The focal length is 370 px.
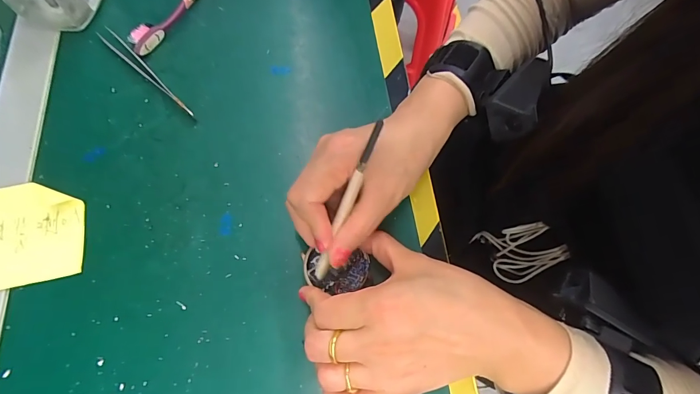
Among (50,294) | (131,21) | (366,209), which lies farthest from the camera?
(131,21)

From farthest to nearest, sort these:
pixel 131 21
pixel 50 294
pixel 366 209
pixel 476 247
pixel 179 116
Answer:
pixel 476 247, pixel 131 21, pixel 179 116, pixel 50 294, pixel 366 209

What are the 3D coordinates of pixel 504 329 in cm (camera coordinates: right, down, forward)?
(8.5, 7.3, 20.2)

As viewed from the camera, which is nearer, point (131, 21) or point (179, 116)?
point (179, 116)

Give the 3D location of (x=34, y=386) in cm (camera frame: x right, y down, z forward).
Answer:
(-19.6, 11.8, 22.6)

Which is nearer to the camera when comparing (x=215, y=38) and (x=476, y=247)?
(x=215, y=38)

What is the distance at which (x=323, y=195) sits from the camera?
214mm

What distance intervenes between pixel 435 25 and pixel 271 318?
995mm

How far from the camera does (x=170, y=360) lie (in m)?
0.23

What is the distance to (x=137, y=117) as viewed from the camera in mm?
295

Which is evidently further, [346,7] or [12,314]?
[346,7]

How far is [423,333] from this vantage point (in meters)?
0.20

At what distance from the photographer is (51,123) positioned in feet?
0.95

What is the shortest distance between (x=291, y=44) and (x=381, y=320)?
252 mm

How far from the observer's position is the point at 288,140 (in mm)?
293

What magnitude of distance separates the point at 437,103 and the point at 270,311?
184mm

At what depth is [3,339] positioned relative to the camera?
236mm

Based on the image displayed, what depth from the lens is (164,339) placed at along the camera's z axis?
239mm

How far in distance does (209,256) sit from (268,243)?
0.04 metres

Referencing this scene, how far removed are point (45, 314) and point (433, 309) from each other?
9.91 inches

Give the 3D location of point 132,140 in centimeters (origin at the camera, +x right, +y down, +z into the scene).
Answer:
(-17.3, -4.5, 29.0)

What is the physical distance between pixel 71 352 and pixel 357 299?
190 millimetres

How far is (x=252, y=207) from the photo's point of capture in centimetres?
27.3
